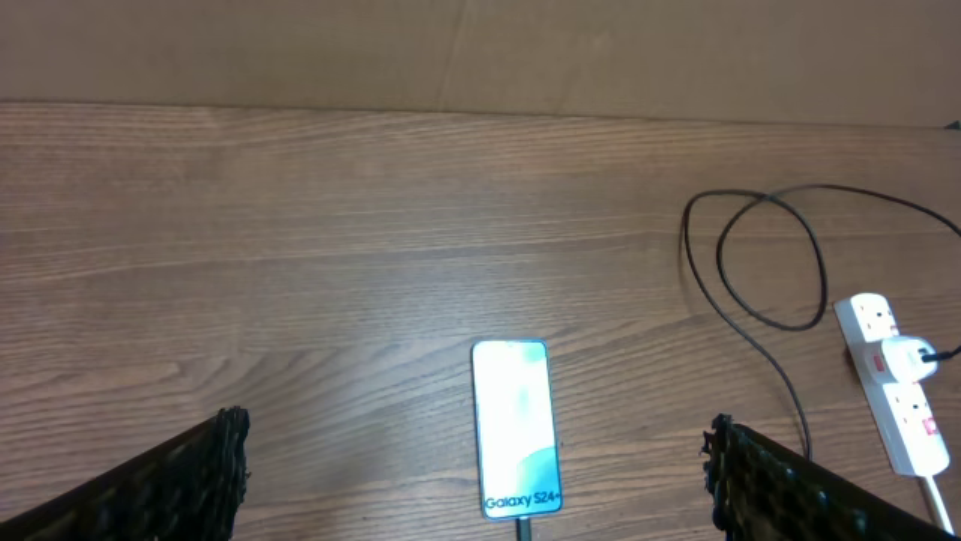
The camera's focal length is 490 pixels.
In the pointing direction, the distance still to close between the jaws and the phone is 256 mm.
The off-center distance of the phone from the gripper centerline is 34 mm right.
